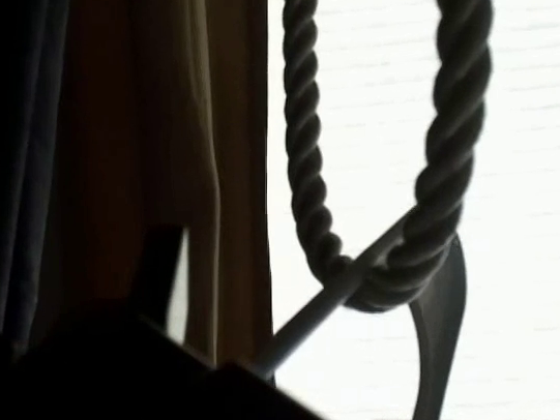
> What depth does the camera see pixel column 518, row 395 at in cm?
About 83.0 cm.
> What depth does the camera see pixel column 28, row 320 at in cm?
About 37.9 cm.
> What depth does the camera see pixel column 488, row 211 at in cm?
About 83.9 cm.
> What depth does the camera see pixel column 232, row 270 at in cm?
About 76.2 cm.
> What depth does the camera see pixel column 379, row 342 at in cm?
About 83.2 cm.
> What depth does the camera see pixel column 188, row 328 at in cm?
About 71.1 cm.
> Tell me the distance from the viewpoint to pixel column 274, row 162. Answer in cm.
Estimated at 86.0 cm.
